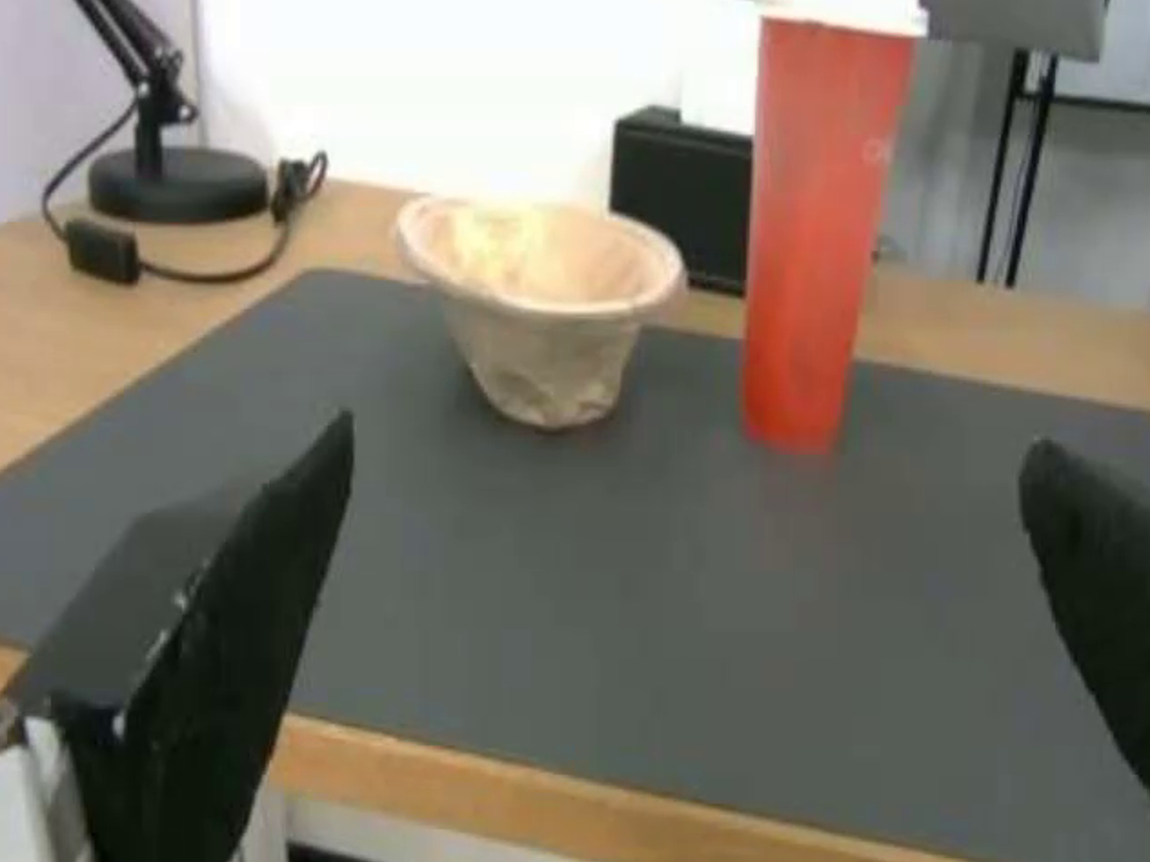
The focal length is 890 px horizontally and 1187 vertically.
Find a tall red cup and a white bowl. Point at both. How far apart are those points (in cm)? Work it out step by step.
Tall red cup: at (834, 84), depth ~ 42.3 cm
White bowl: at (537, 326), depth ~ 41.5 cm
Gap in the image plane ~ 16.6 cm
Depth gap = 42.3 - 41.5 = 0.8 cm
Distance = sqrt(gap in the image plane**2 + depth gap**2) = sqrt(16.6**2 + 0.8**2) = 16.6 cm
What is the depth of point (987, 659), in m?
0.347
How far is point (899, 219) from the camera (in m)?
3.247
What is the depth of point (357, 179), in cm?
94.6
